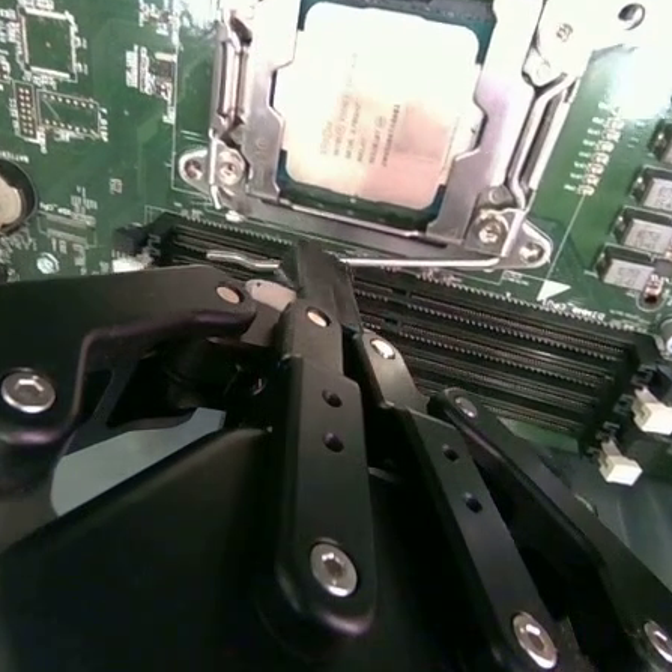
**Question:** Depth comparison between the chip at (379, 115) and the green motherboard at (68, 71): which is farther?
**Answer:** The green motherboard is more distant.

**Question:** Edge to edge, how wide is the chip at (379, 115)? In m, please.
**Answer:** My estimate is 0.049 m.

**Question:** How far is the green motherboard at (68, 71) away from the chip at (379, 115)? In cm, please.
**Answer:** Close to 9.0 cm.

